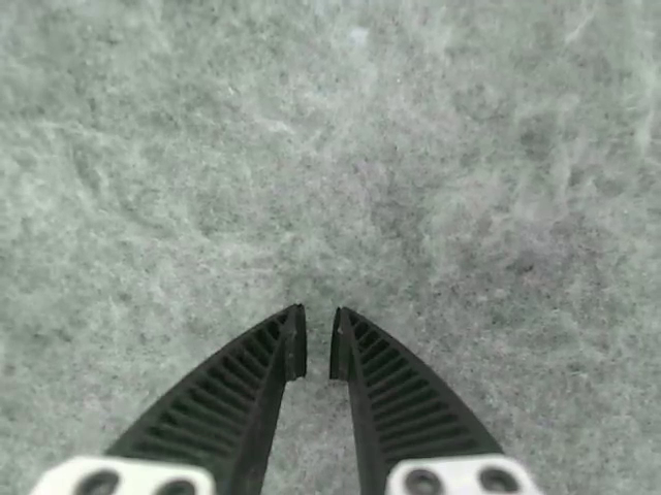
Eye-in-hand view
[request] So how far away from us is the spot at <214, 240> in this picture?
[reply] About 12.8 cm
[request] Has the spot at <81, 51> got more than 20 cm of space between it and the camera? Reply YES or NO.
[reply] NO
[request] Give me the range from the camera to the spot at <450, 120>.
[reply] About 13.3 cm
